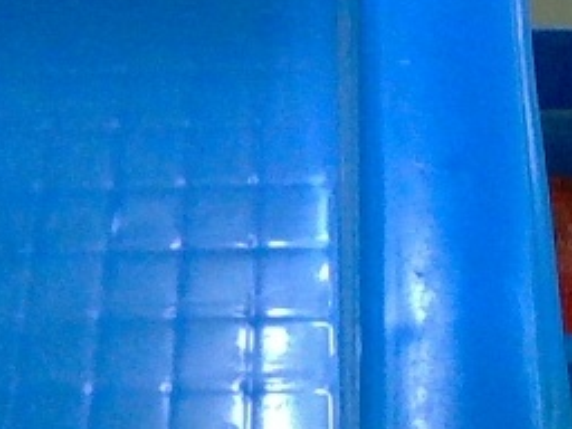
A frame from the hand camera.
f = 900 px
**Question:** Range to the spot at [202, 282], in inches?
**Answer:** roughly 10.2 inches

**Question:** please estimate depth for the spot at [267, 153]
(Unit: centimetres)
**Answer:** roughly 27.8 centimetres

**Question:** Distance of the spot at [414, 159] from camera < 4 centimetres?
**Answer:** no

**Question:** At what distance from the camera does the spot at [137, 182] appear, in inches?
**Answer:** roughly 10.8 inches

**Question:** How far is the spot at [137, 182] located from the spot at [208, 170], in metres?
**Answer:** roughly 0.022 metres

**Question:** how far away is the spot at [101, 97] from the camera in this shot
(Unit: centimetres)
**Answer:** roughly 28.8 centimetres

